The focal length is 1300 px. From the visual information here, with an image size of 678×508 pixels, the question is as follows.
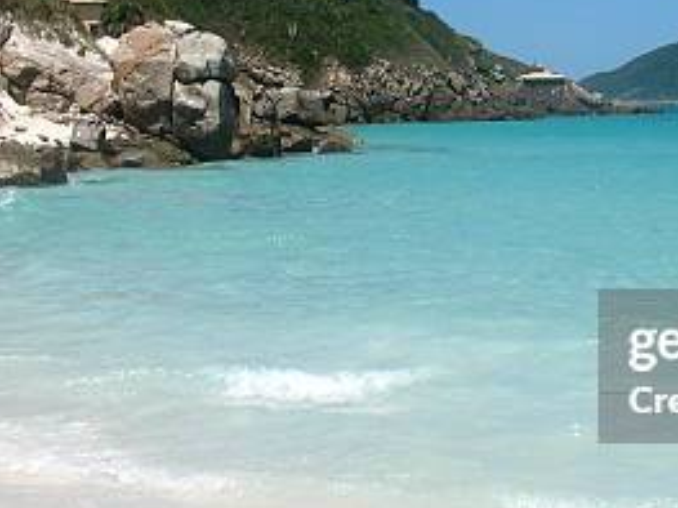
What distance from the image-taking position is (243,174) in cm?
3461

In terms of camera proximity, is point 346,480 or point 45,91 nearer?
point 346,480

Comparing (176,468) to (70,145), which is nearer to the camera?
(176,468)

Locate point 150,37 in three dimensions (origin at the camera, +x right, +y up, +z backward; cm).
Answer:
(-578, 670, -4057)

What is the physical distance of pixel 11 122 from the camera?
36388 millimetres

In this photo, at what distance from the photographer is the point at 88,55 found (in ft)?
140

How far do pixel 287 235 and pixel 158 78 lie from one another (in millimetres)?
20564

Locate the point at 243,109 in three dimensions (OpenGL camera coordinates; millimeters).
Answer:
(-3174, 4851, -43904)

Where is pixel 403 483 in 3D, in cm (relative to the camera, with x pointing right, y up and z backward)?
(33, -115, -664)

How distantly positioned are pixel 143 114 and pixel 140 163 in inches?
101

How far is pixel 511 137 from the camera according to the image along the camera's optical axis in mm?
65426

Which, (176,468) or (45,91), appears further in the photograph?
(45,91)

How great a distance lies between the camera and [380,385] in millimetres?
9053

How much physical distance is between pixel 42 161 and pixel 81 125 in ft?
23.1

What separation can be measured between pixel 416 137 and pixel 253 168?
2758 cm

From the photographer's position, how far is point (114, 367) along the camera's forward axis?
9.76 meters

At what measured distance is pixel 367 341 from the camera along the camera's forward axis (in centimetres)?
1081

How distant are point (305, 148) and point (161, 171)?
10608mm

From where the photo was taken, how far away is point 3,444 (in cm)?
748

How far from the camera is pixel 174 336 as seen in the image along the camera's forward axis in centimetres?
1117

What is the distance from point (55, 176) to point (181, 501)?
82.9 ft
